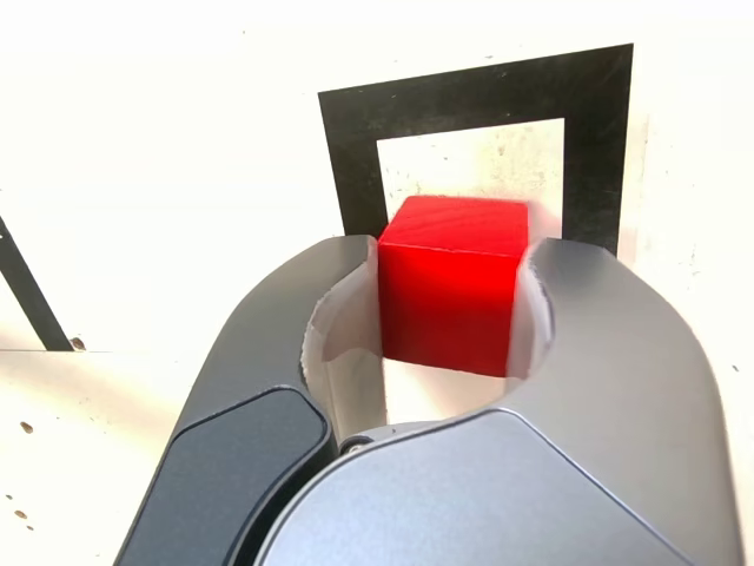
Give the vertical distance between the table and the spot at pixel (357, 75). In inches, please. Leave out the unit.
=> 0.0
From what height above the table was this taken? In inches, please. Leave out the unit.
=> 6.3
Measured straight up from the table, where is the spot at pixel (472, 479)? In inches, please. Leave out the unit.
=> 4.8
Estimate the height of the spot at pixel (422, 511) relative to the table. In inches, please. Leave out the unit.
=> 4.9
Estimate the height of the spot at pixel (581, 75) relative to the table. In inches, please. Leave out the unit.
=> 0.0
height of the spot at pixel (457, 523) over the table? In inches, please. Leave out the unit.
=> 5.0
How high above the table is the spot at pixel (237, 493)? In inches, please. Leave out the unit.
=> 4.9
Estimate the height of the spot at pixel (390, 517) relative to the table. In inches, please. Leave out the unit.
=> 5.0
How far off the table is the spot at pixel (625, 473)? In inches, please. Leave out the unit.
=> 4.6
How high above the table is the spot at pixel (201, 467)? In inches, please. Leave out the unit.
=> 4.8
